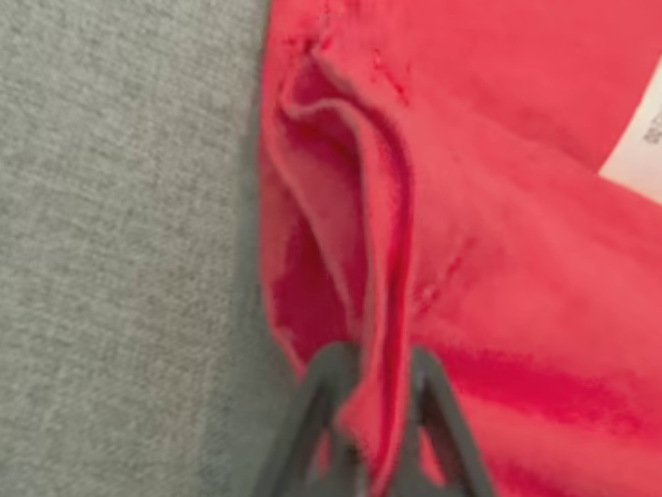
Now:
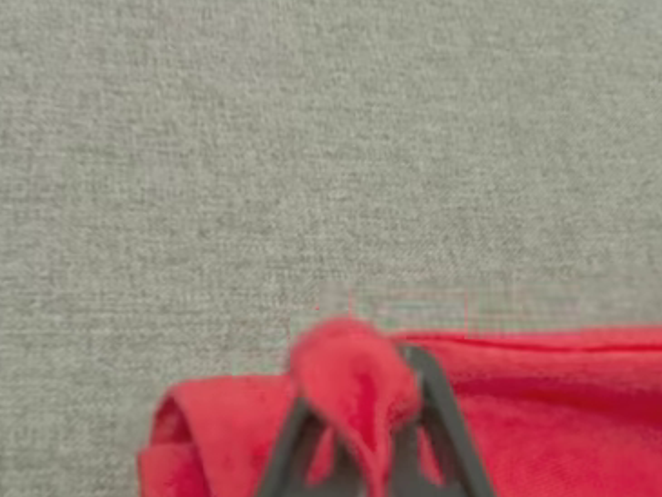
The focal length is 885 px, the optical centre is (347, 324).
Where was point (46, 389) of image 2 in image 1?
out of view
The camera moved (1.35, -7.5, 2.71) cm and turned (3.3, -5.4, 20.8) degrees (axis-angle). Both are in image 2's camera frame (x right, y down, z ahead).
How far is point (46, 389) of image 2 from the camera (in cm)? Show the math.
Same point in image 1: out of view, so can't triangulate
Depth ≈ 15.2 cm
